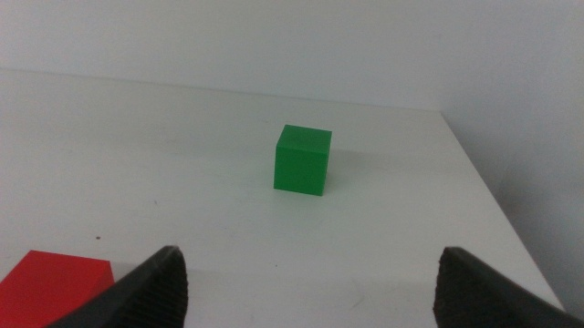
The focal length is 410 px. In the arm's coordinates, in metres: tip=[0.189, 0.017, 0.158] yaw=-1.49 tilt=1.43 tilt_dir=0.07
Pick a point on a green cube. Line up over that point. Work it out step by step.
Green cube: pixel (301, 158)
Where the gripper would land: below the picture
Gap right in the picture ≈ 0.010 m
Gap up in the picture ≈ 0.261 m
Picture right, in the arm's axes = (cos(yaw), sin(yaw)) = (cos(-1.49), sin(-1.49)) = (0.081, -0.997)
Picture up, in the arm's axes = (-sin(yaw), cos(yaw)) = (0.997, 0.081)
Move = gap right × picture right + gap up × picture up = 0.010 × (0.081, -0.997) + 0.261 × (0.997, 0.081) = (0.261, 0.011) m
Target = tip + move = (0.189, 0.017) + (0.261, 0.011) = (0.450, 0.028) m
Length of the move = √(0.261² + 0.011²) = 0.261 m
Already lined up (within 0.02 m)? 0.261 ≥ 0.02, so no
